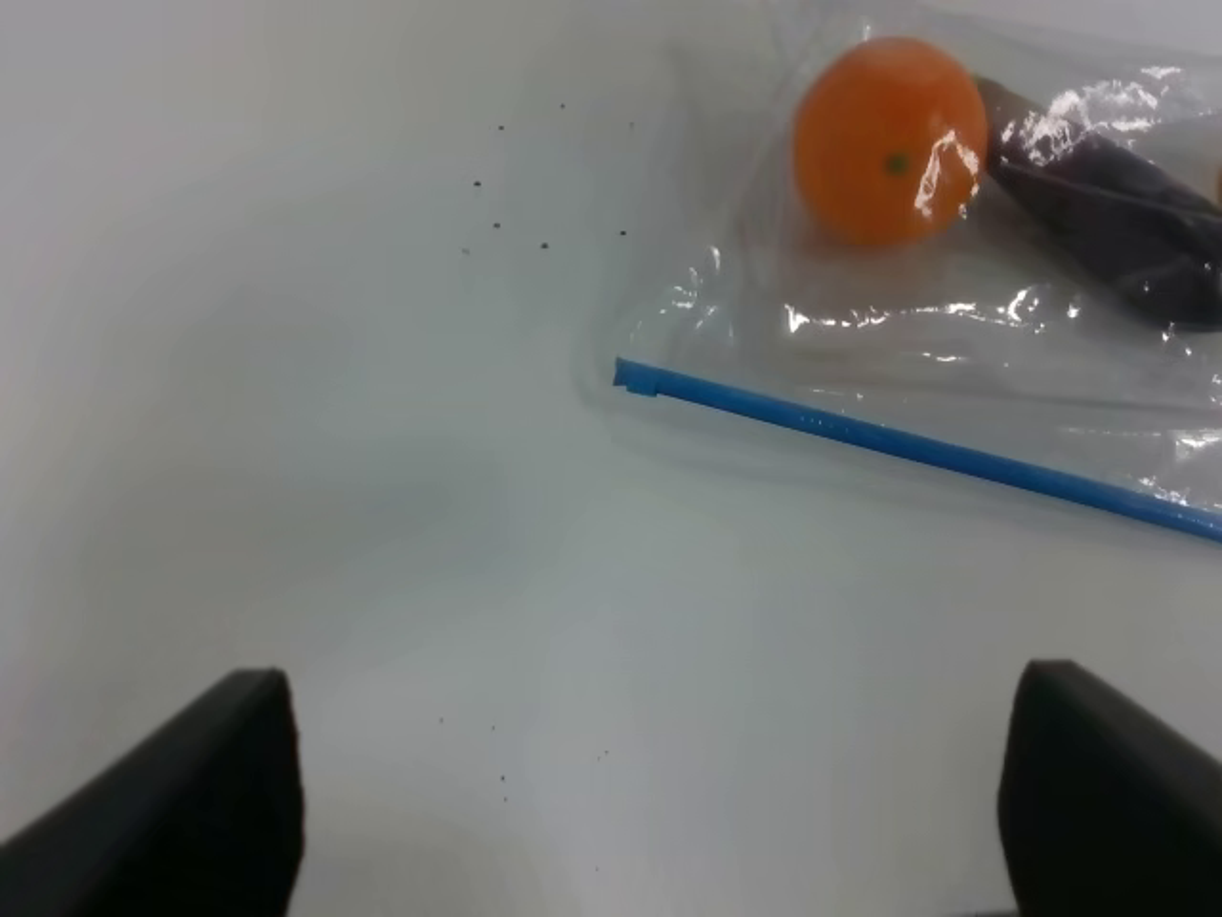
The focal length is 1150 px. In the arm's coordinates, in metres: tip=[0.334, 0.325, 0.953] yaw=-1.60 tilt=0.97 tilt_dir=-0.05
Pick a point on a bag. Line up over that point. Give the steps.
Bag: at (955, 344)
Where the gripper would land: below the picture
Offset right in the picture ≈ 0.129 m
Offset up in the picture ≈ 0.230 m
Picture right, in the arm's axes = (cos(yaw), sin(yaw)) = (cos(-1.60), sin(-1.60)) = (-0.029, -1.000)
Picture up, in the arm's axes = (-sin(yaw), cos(yaw)) = (1.000, -0.029)
Move = offset right · picture right + offset up · picture up = 0.129 · (-0.029, -1.000) + 0.230 · (1.000, -0.029) = (0.226, -0.136) m
Goal = tip + move = (0.334, 0.325) + (0.226, -0.136) = (0.560, 0.189) m
Distance to move = √(0.226² + (-0.136)²) = 0.264 m
Lined up already (within 0.02 m)? 0.264 ≥ 0.02, so no
